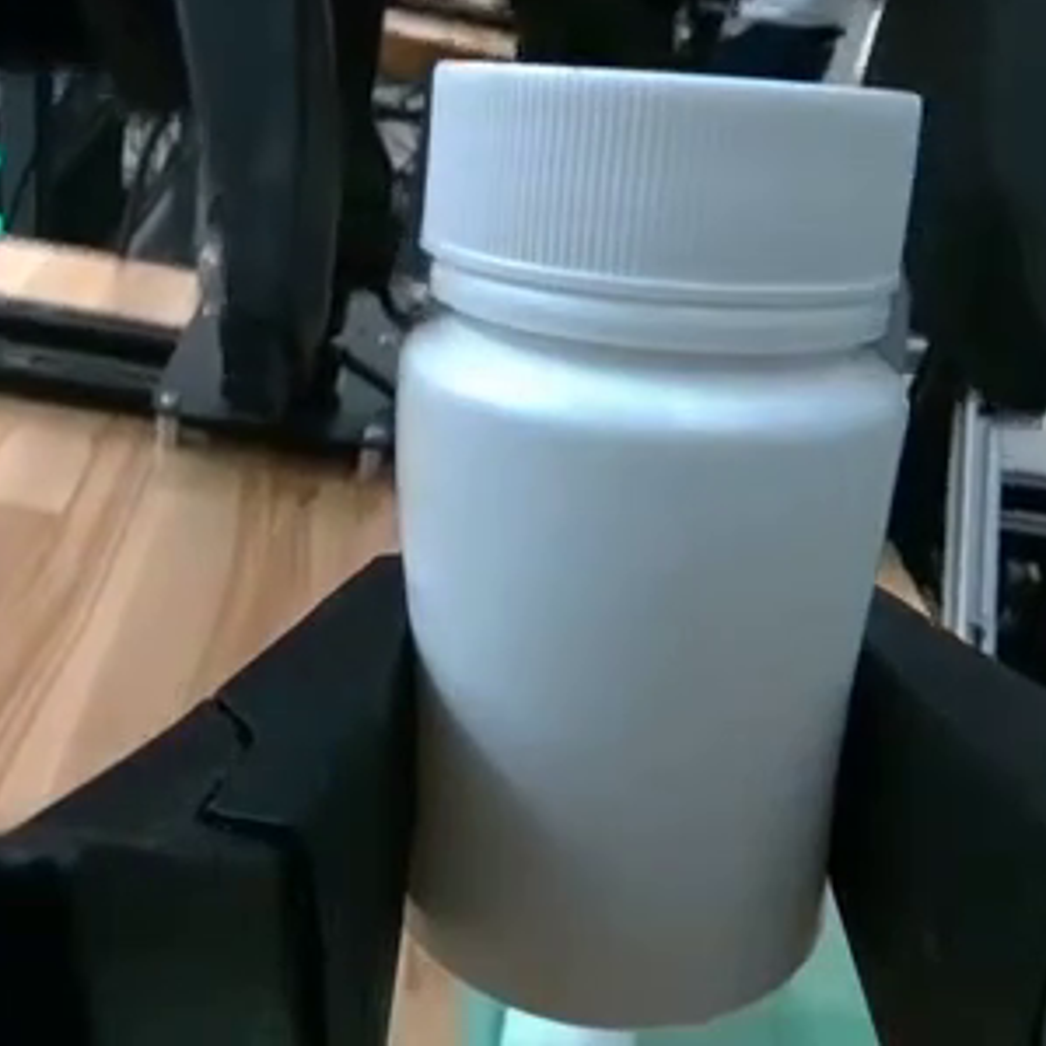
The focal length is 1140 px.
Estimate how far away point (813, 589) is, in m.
0.079
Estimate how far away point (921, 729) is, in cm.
7.8
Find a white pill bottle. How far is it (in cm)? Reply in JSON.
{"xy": [645, 397], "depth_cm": 7.3}
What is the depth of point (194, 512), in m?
0.560
